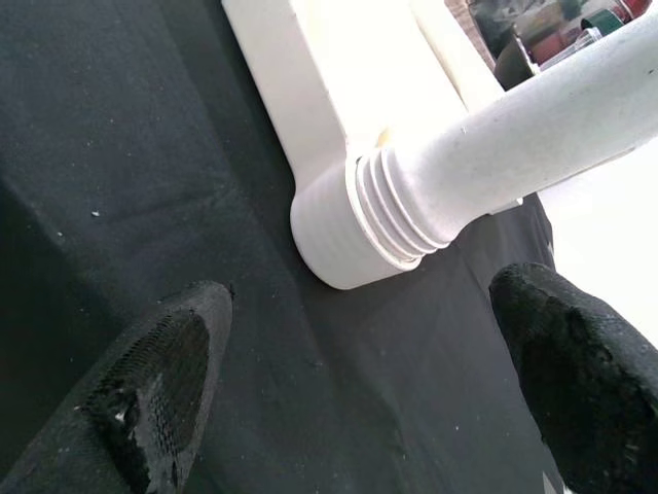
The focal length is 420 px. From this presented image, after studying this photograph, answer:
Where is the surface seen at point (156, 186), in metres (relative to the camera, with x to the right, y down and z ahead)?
(-0.061, -0.018, 0.146)

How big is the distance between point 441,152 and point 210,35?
0.126 meters

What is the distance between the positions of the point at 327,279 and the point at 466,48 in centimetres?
29.2

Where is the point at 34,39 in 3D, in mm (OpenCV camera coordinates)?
(-94, -63, 132)

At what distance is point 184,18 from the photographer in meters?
0.186

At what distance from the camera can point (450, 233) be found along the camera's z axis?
16.6 cm

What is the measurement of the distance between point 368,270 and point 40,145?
0.124 m

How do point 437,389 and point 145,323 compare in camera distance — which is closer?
point 145,323

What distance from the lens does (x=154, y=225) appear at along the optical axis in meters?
0.140

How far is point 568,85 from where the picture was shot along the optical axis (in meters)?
0.127

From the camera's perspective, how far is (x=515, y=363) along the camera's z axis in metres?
0.087

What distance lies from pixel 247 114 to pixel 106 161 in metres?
0.076

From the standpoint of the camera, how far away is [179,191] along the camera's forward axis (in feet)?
0.501

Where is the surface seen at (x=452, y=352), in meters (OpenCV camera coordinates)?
(0.080, 0.074, 0.270)

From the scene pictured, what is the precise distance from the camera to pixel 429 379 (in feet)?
0.775

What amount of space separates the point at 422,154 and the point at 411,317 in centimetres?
12.4

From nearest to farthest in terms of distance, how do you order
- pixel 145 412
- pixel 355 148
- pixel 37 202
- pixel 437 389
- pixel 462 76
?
pixel 145 412
pixel 37 202
pixel 355 148
pixel 437 389
pixel 462 76

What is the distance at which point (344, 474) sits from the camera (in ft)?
0.552

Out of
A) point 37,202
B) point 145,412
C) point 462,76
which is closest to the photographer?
point 145,412

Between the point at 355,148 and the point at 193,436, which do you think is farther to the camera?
the point at 355,148

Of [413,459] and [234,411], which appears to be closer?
[234,411]

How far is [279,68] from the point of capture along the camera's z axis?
7.22 inches

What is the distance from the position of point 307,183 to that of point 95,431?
13.6cm
